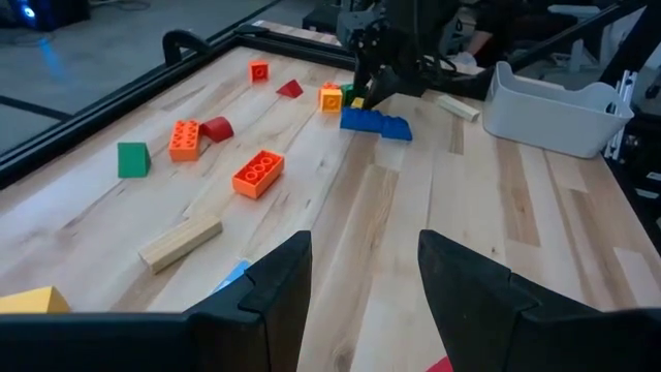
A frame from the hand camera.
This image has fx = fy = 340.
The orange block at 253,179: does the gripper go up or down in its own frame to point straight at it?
down
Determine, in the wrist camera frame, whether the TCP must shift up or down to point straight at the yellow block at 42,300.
down
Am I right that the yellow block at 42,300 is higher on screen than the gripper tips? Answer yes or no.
no
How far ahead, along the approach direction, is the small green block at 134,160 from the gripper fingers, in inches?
11.1 in
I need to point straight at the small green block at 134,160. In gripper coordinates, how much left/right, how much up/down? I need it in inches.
left 9.7 in, down 1.8 in
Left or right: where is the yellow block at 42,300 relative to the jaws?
left
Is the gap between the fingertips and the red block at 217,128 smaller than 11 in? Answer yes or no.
no
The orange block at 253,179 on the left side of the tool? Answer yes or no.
yes
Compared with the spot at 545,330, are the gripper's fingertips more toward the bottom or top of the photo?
top
